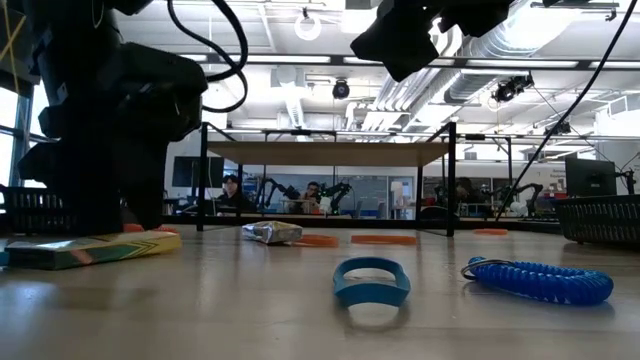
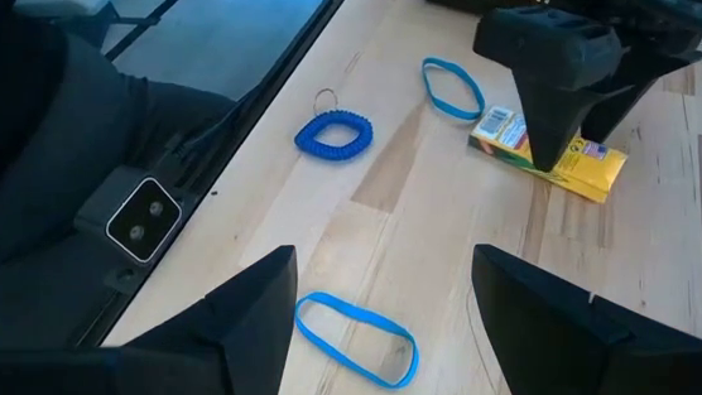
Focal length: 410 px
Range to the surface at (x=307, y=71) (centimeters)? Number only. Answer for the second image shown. 36
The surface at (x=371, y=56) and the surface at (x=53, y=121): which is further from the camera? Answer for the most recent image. surface at (x=53, y=121)
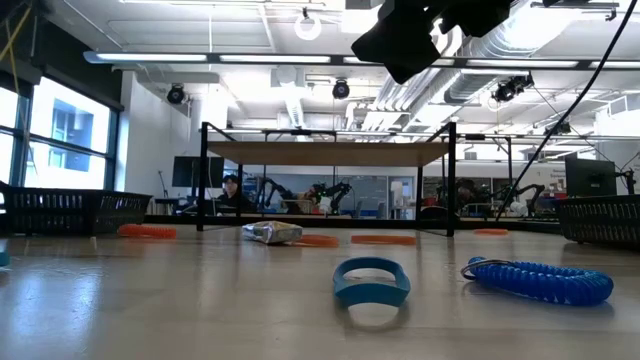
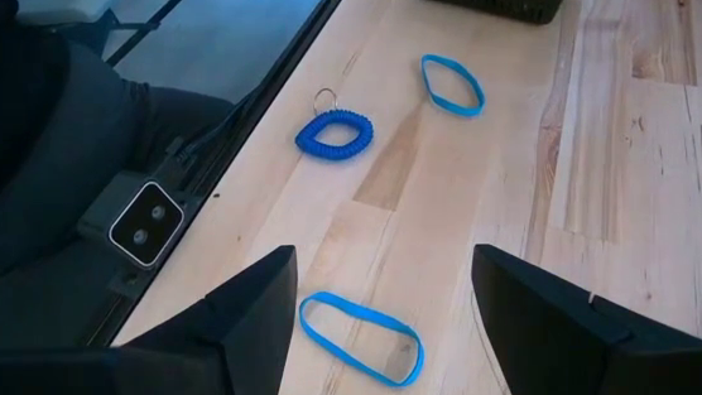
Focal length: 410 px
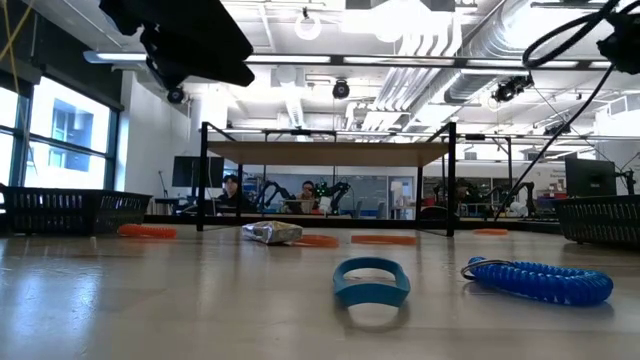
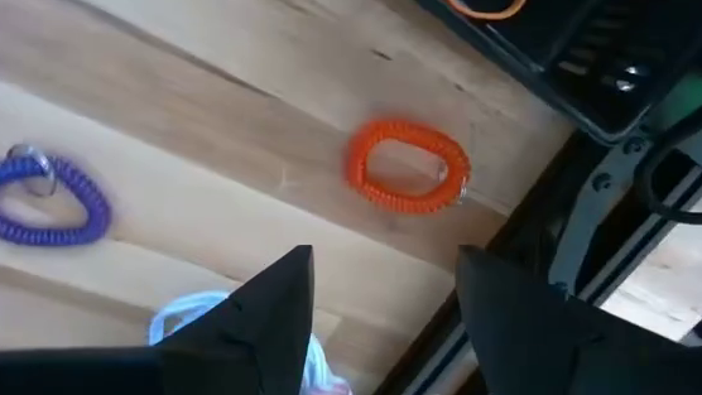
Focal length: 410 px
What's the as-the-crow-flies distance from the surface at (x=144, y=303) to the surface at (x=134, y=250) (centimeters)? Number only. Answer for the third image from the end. 4
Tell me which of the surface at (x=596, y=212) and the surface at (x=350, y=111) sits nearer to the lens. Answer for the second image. surface at (x=596, y=212)
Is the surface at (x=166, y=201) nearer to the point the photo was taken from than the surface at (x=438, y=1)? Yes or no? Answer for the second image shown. yes
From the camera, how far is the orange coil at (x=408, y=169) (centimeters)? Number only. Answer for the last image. 21
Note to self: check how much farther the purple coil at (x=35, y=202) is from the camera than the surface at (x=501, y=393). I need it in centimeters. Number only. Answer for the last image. 10
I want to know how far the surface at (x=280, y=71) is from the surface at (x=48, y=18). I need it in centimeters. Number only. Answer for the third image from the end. 49
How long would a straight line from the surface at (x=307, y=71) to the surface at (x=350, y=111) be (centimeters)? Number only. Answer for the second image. 7
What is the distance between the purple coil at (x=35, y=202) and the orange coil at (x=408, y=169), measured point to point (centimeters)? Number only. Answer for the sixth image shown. 17
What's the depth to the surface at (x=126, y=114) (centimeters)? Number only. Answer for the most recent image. 17
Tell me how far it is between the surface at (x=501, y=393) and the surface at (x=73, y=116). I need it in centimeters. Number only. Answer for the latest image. 19
